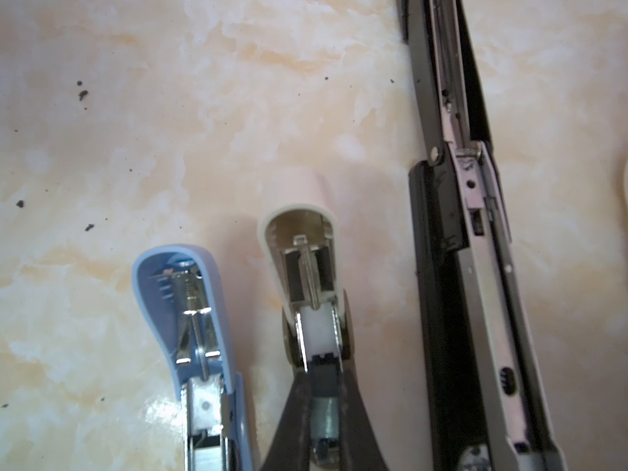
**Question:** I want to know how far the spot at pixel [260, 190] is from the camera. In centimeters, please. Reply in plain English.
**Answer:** About 14.2cm.

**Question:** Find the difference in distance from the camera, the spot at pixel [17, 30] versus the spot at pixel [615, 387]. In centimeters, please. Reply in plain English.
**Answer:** The spot at pixel [17, 30] is 5.9cm farther back.

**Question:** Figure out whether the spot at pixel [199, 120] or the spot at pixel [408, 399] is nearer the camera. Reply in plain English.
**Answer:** The spot at pixel [408, 399].

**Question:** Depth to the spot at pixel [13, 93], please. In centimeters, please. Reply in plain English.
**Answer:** 16.3cm or so.

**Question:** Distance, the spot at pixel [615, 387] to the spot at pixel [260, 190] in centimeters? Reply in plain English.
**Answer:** approx 18.7cm

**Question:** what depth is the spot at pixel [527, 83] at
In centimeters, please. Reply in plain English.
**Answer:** Roughly 14.9cm from the viewpoint.

